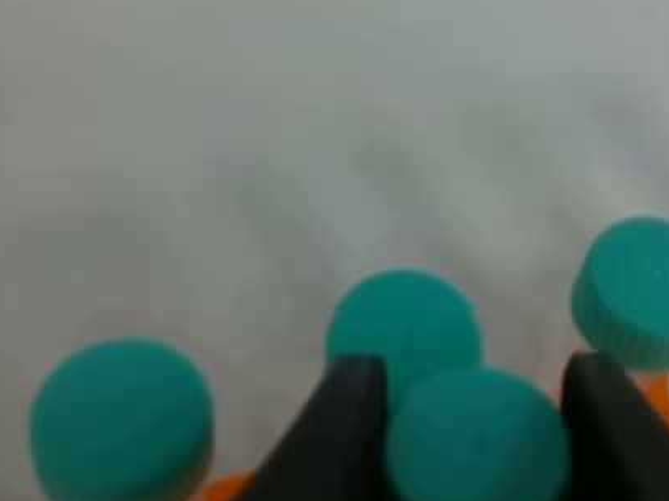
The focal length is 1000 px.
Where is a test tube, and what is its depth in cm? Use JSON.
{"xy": [473, 439], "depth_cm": 10.6}
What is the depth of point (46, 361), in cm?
22.4
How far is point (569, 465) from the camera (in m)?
0.106
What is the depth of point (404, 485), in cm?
10.1
